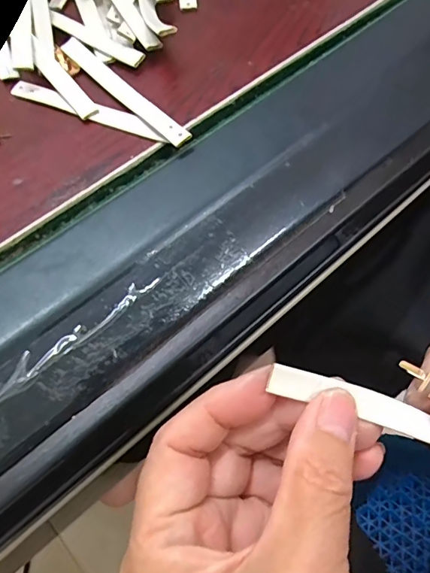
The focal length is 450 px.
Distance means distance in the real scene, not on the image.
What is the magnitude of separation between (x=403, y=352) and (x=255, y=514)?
189mm

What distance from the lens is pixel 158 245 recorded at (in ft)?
0.640

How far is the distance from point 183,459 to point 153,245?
8.9 cm

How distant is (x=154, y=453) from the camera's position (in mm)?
155

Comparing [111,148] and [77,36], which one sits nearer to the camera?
[111,148]

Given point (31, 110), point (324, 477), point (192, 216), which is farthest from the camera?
point (31, 110)

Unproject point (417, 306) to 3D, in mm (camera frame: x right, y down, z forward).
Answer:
(142, 14, 315)

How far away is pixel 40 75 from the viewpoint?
232 mm

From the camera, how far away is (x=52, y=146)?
217 mm

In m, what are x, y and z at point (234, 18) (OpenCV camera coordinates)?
(0.011, -0.153, 0.256)

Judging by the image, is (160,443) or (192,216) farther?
(192,216)

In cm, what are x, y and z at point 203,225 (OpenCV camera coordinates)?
(-0.5, -2.7, 20.1)

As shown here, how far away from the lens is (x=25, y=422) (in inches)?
6.60

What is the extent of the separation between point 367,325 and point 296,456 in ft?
0.628

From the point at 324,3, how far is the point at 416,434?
0.238 metres

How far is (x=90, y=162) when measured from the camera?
0.212m

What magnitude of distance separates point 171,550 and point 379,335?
0.221 metres

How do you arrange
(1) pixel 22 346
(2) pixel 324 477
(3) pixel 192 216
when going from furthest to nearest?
(3) pixel 192 216 → (1) pixel 22 346 → (2) pixel 324 477

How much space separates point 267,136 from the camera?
0.225 m

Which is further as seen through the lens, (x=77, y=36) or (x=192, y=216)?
(x=77, y=36)

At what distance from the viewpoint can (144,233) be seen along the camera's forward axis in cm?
19.7

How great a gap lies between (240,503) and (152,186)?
0.456 ft

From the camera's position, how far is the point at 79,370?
6.92 inches
